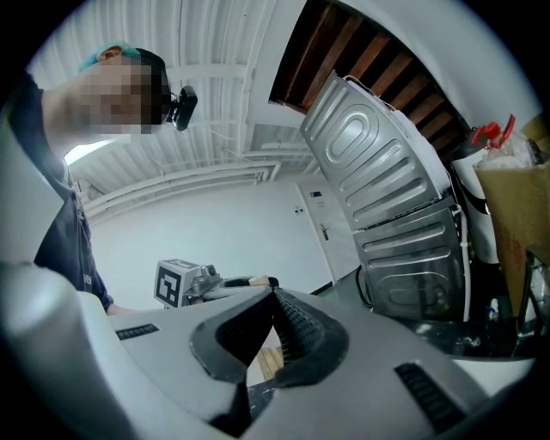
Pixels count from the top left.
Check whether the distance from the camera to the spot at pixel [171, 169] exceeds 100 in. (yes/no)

No.

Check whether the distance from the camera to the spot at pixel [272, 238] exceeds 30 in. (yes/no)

Yes.

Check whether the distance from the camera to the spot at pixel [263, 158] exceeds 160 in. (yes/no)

No.

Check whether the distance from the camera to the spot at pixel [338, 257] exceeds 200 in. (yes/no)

No.

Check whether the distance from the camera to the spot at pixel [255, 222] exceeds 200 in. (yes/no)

No.

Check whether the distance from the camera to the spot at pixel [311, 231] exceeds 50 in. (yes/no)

Yes.

